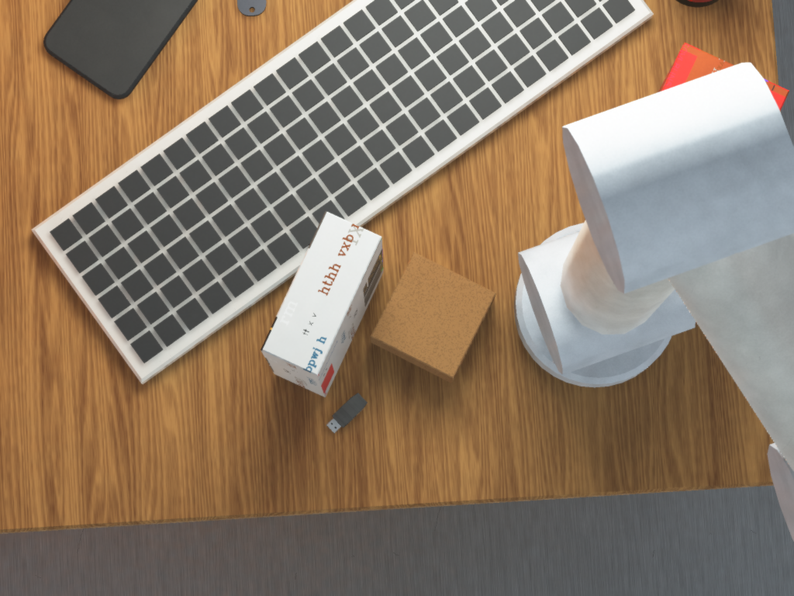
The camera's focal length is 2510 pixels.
**Question:** How far into the scene is the spot at (677,299), counting from the camera (m)?
**Answer:** 1.59 m

**Question:** How far is the spot at (737,247) from where the picture was taken (m)?
**Answer:** 1.17 m

**Question:** At what distance from the camera does the keyboard at (308,156) appear (m)?
**Answer:** 1.72 m

